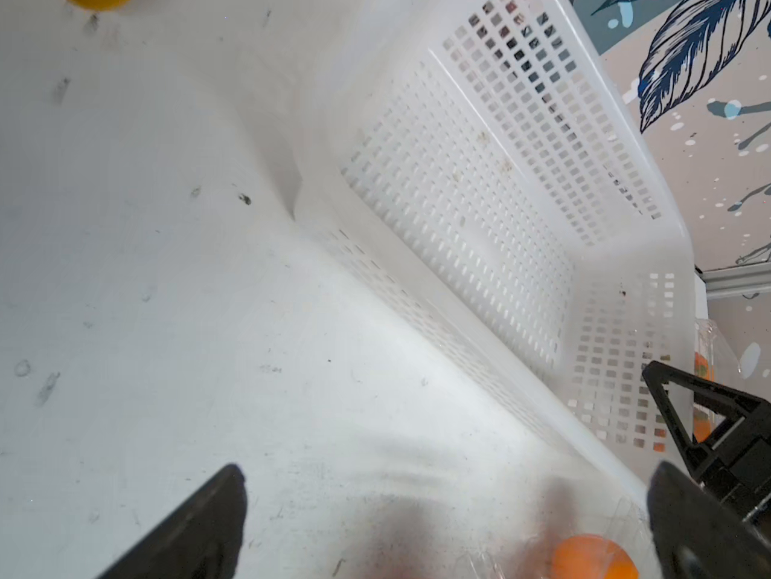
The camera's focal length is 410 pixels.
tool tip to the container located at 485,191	28.6 centimeters
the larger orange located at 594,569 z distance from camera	29.1 centimeters
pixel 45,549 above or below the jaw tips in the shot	below
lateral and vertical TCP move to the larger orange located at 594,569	right by 10.7 centimeters; down by 23.4 centimeters
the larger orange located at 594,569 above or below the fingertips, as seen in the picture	below
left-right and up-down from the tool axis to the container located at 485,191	right by 3.6 centimeters; down by 3.2 centimeters
